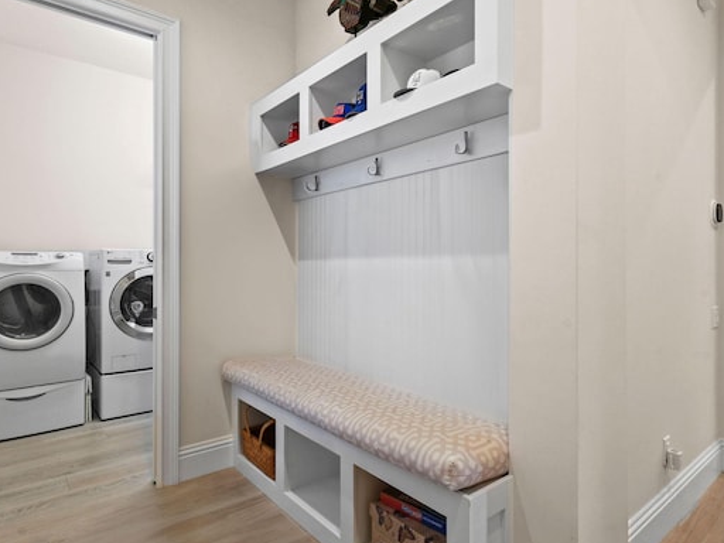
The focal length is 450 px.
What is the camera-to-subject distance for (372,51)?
64.6 inches

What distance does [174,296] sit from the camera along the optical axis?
88.5 inches

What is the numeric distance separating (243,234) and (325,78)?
965 millimetres

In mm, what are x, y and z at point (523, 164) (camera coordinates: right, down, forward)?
(462, -304, 1258)

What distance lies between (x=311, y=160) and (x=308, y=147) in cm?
18

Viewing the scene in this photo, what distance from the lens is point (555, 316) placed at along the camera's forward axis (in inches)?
47.0

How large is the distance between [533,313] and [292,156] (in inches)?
54.9

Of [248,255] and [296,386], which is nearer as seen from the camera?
[296,386]

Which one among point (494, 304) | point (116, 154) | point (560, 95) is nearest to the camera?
point (560, 95)

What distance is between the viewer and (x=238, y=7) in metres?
2.45

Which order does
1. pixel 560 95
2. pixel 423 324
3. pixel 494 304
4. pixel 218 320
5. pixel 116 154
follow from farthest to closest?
pixel 116 154 > pixel 218 320 > pixel 423 324 > pixel 494 304 > pixel 560 95

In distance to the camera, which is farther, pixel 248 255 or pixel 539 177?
pixel 248 255

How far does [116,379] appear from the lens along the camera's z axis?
3.33m

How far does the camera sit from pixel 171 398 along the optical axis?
2.25 metres

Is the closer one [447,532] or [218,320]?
[447,532]

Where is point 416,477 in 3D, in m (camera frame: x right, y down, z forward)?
(0.16, 0.61, 1.33)

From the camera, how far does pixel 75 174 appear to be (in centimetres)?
378

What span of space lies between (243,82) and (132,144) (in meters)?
2.04

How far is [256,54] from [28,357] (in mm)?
2378

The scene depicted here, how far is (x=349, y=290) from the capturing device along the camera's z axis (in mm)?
2246

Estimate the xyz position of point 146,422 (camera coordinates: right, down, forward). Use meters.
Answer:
(-1.48, 1.04, 3.25)

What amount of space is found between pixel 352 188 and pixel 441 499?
1429mm

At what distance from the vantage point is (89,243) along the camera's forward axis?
385 centimetres
